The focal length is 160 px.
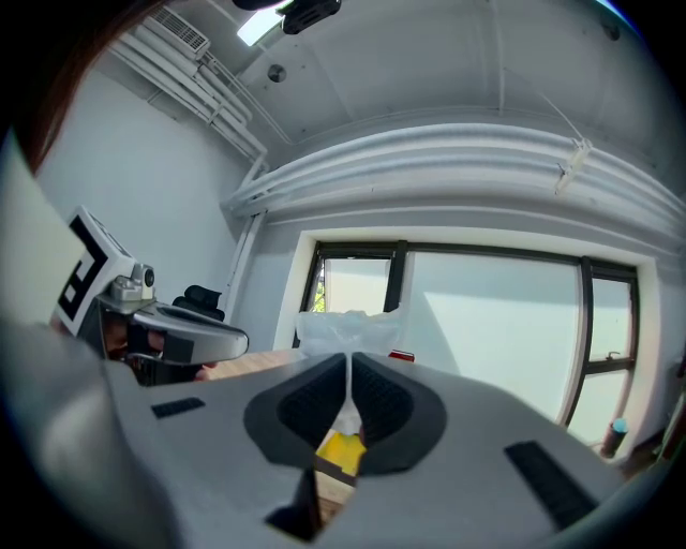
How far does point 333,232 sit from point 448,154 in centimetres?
105.2

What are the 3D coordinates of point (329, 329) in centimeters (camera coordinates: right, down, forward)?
(-1.5, 4.8, 13.1)

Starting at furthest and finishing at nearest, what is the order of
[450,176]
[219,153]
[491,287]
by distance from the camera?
1. [219,153]
2. [491,287]
3. [450,176]

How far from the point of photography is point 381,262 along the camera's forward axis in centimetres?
155.3

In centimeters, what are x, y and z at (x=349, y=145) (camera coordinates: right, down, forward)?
(1.6, -72.5, 77.9)

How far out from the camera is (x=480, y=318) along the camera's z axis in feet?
3.16

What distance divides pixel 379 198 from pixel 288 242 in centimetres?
100.3

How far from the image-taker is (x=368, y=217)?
1.25 m

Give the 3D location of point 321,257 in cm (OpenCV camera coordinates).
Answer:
(-28.4, -15.9, 173.5)

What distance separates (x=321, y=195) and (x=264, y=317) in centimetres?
127.3

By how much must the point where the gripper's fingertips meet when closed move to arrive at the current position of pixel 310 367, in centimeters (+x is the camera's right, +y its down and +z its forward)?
(-1.4, 0.1, -2.3)

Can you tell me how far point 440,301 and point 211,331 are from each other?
134.3 centimetres

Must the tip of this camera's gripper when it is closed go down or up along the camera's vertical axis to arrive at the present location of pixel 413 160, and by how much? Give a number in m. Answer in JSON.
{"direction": "up", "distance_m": 0.704}

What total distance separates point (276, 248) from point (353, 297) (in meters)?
1.01

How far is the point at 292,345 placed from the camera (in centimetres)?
153.1

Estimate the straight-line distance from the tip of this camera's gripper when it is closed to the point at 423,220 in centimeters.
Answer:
114.1

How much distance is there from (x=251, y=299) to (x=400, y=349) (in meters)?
1.63

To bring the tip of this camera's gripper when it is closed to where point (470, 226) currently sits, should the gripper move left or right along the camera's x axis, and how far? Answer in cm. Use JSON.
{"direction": "right", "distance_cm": 79.2}

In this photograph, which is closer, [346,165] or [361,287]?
[346,165]

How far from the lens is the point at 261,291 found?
5.331ft

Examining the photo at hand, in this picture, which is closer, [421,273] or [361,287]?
[421,273]

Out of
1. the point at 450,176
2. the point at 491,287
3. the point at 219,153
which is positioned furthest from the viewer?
the point at 219,153

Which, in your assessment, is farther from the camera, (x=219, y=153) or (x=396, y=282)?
(x=219, y=153)

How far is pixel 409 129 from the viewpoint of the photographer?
2.014 feet

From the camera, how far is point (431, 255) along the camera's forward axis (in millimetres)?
1259

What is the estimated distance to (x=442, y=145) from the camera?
60.3 cm

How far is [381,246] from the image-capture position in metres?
1.43
